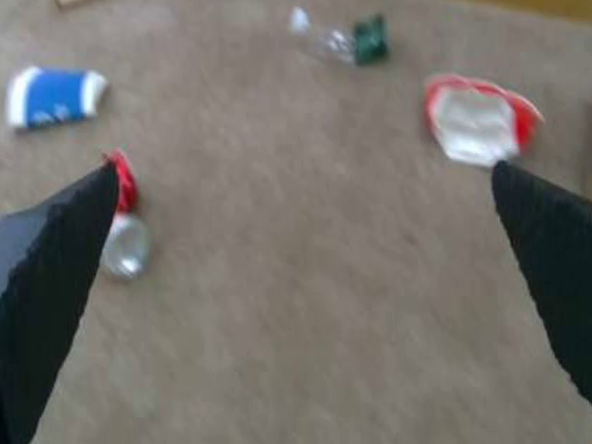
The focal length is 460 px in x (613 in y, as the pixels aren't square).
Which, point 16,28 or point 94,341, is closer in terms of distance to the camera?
point 94,341

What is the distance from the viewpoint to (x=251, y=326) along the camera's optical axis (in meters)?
0.46

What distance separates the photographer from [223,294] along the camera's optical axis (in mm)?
476

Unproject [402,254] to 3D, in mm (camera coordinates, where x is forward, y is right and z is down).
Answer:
(509, 115, 25)

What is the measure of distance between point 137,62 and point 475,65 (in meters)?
0.53

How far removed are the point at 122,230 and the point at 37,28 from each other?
0.49m

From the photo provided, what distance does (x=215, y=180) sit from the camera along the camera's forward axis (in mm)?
568

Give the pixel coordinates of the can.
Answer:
[122, 222]

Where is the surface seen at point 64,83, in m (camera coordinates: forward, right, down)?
(0.640, -0.339, -0.152)

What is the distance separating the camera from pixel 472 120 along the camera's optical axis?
568 millimetres

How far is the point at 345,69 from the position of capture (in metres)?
0.70

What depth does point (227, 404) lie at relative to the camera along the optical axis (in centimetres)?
41.4

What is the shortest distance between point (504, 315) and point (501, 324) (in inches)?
0.40

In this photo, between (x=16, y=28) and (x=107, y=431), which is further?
(x=16, y=28)

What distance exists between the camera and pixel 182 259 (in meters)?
0.50

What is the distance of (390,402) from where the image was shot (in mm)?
418

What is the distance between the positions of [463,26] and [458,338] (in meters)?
0.48

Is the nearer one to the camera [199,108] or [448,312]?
[448,312]
